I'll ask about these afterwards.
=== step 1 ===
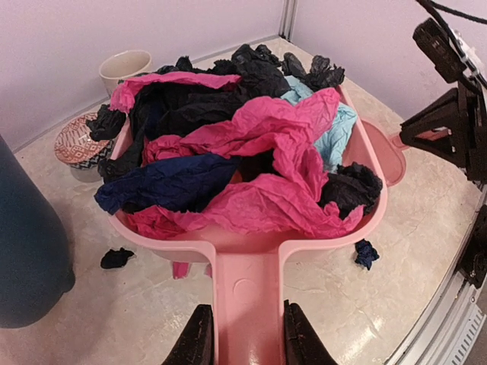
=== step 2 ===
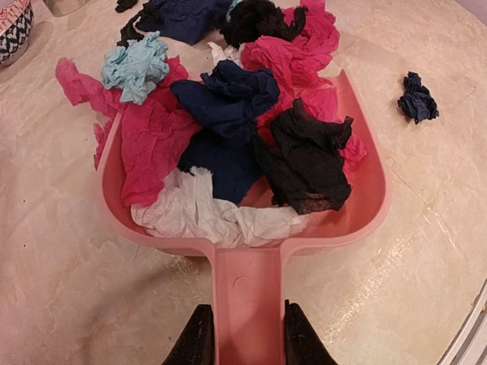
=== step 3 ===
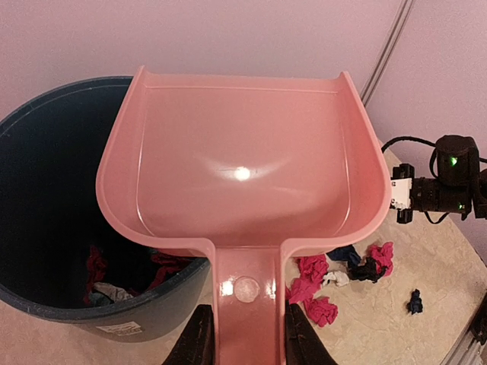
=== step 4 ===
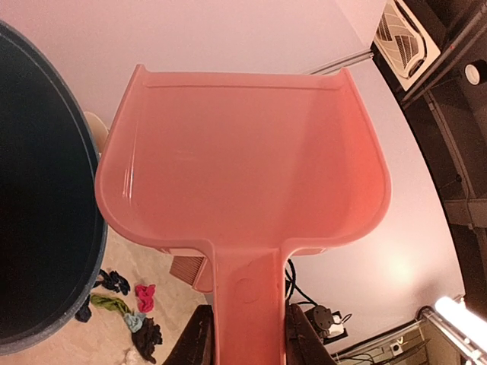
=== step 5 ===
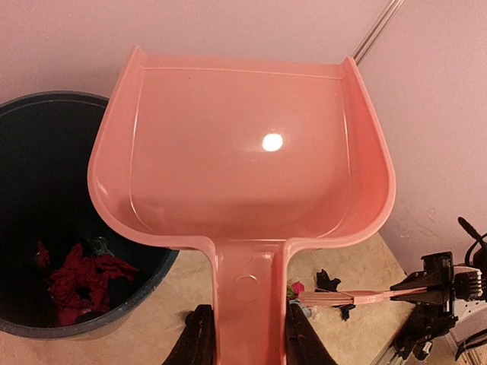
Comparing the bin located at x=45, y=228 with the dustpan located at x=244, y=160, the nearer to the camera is the dustpan.
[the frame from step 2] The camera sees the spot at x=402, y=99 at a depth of 187 millimetres.
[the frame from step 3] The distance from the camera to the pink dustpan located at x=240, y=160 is 148 millimetres.
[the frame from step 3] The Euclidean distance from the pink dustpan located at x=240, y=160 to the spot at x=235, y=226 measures 37 millimetres.
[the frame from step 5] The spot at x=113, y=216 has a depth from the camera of 94 millimetres.
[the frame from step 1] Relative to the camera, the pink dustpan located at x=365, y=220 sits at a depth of 110 millimetres.
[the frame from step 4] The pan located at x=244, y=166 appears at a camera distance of 146 millimetres.
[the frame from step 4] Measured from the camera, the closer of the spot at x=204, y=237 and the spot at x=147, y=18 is the spot at x=204, y=237.
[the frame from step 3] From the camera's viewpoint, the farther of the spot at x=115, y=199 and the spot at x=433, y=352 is the spot at x=433, y=352.
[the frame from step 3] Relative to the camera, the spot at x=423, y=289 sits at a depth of 458 millimetres.
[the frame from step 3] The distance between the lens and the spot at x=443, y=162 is 325 millimetres.
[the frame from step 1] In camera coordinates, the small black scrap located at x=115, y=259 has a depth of 333 millimetres.
